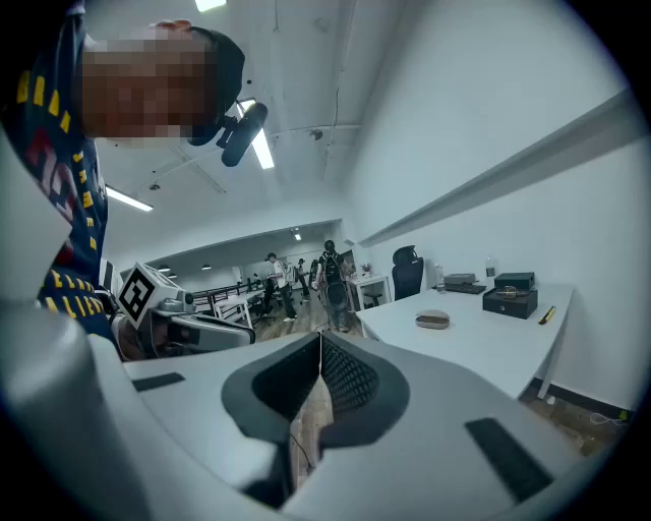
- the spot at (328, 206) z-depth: 3369 mm
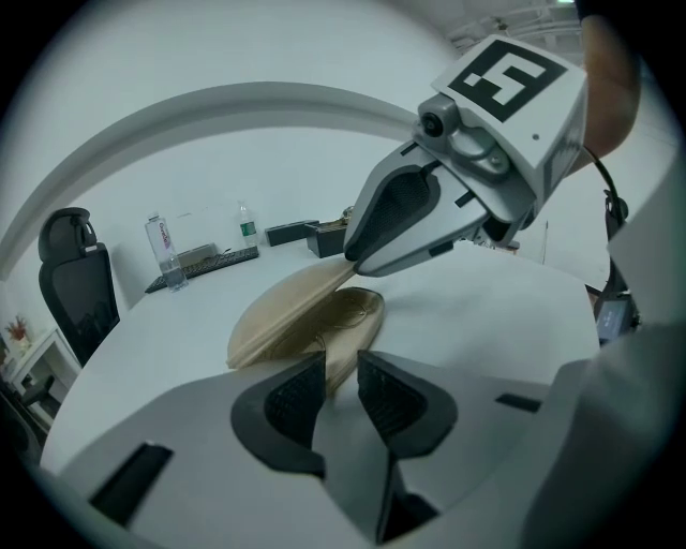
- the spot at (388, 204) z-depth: 135 mm
